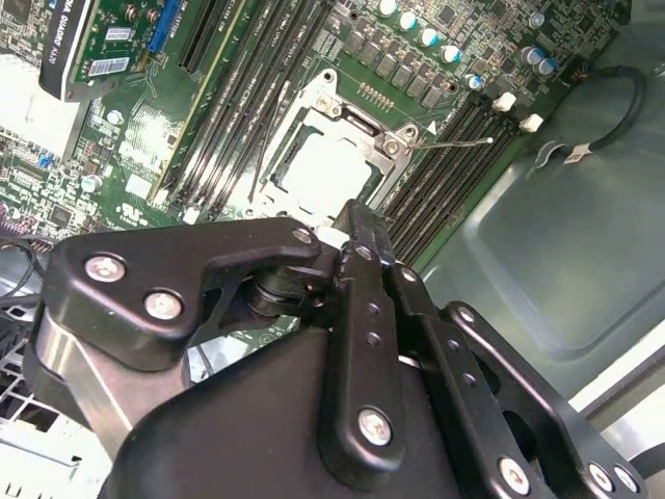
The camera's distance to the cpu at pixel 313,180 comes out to 0.247 m.
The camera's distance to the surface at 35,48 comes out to 0.221 m.
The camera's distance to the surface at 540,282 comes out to 0.189 m.
